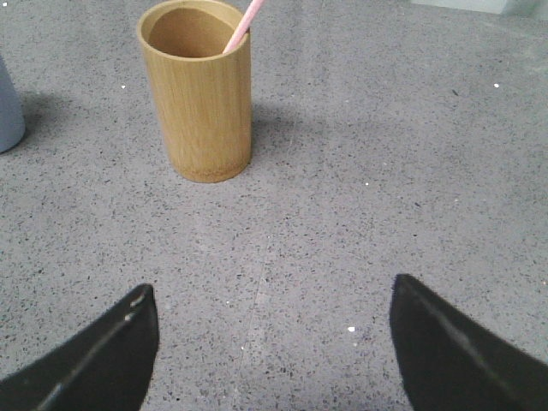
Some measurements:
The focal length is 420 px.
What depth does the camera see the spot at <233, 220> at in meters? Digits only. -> 0.358
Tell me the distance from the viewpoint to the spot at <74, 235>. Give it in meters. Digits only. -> 0.343
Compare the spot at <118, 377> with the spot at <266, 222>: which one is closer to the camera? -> spot at <118, 377>
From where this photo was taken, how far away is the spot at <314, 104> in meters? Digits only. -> 0.456
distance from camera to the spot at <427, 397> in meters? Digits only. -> 0.093
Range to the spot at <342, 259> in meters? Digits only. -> 0.340
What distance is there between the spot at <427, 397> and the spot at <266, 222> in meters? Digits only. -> 0.268
